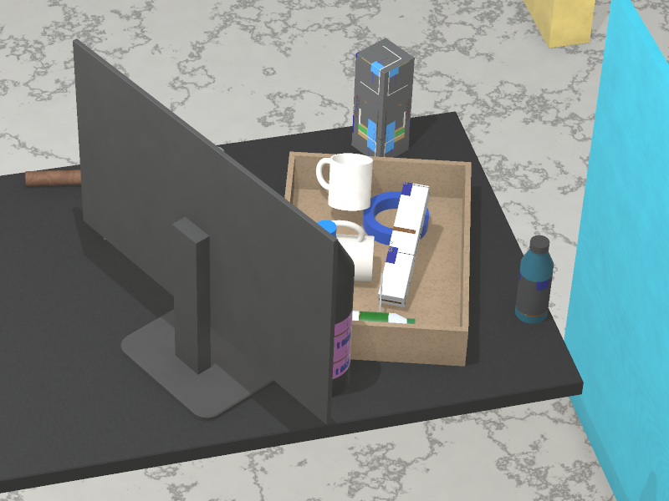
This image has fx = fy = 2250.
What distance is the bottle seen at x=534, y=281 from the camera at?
Along the camera's viewing axis, the bottle seen at x=534, y=281 is 3.5 meters out.
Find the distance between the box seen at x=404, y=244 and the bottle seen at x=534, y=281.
The distance from the box seen at x=404, y=244 to the bottle seen at x=534, y=281 is 0.2 meters.
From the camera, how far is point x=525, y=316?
The z-distance from the camera to point x=525, y=316 is 3.5 meters.
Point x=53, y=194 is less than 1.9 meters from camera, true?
no
